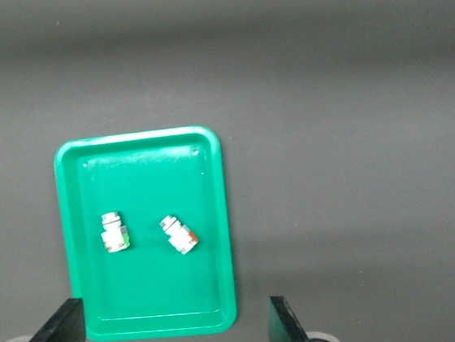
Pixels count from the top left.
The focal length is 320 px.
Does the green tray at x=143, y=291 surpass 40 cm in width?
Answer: No
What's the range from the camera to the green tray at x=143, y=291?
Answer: Around 0.536 m
